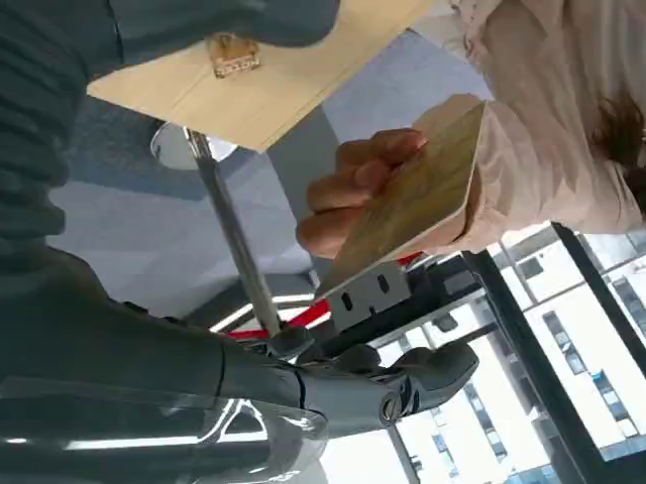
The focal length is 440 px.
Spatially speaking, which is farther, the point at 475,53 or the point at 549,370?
the point at 549,370

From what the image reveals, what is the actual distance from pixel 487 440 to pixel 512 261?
143.8 centimetres

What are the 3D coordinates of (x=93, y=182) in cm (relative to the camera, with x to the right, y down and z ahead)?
(-86.9, -22.8, 173.1)

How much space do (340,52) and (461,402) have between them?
3443 mm

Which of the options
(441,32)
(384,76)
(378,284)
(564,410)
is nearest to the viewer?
(441,32)

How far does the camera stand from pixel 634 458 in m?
2.53

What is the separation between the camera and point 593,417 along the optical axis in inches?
111.72

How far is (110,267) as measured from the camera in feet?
7.82

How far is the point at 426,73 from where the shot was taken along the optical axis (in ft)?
6.57

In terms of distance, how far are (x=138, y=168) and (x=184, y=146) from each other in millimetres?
210

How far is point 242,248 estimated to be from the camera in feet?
4.96

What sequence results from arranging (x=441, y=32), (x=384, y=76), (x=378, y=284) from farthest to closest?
(x=384, y=76), (x=378, y=284), (x=441, y=32)

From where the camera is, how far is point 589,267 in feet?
9.55

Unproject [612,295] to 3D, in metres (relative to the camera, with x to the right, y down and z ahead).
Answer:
(1.983, 0.371, 2.823)

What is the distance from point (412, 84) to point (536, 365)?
6.966 feet

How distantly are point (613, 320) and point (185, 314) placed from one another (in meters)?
3.14

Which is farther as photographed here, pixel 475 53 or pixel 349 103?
pixel 349 103

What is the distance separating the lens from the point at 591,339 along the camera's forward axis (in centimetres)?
299.9

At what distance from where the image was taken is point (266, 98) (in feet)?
1.85

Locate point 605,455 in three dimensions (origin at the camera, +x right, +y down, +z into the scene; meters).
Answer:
(1.831, 1.390, 2.659)

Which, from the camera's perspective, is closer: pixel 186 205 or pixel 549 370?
pixel 186 205

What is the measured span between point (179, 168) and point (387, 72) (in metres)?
0.97

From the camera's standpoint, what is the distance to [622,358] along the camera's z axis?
111.23 inches
